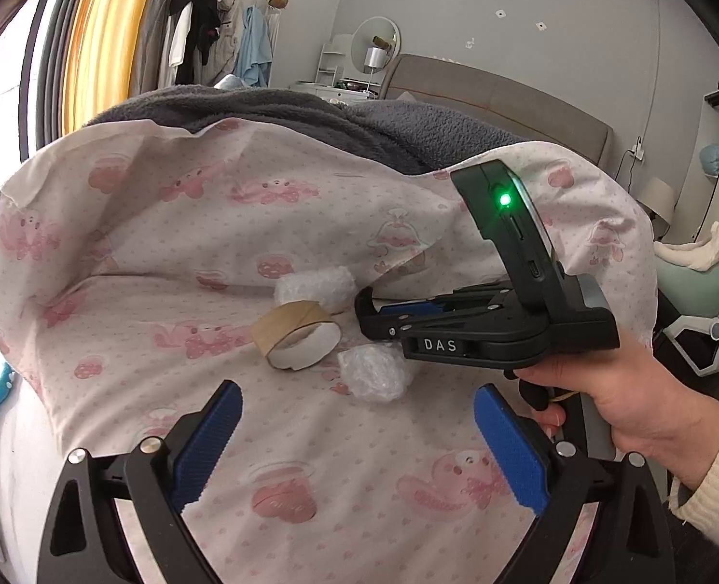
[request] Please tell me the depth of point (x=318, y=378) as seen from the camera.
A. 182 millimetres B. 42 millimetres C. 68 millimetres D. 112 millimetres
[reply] A.
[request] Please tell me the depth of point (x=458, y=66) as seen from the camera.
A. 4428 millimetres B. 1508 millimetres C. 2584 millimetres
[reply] B.
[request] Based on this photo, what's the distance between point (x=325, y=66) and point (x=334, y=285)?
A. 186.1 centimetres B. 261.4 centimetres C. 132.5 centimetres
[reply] B.
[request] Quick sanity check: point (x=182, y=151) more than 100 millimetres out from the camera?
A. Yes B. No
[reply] A.
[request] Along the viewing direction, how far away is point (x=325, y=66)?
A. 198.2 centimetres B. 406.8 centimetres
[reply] A.
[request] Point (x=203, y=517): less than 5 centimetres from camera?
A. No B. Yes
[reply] A.
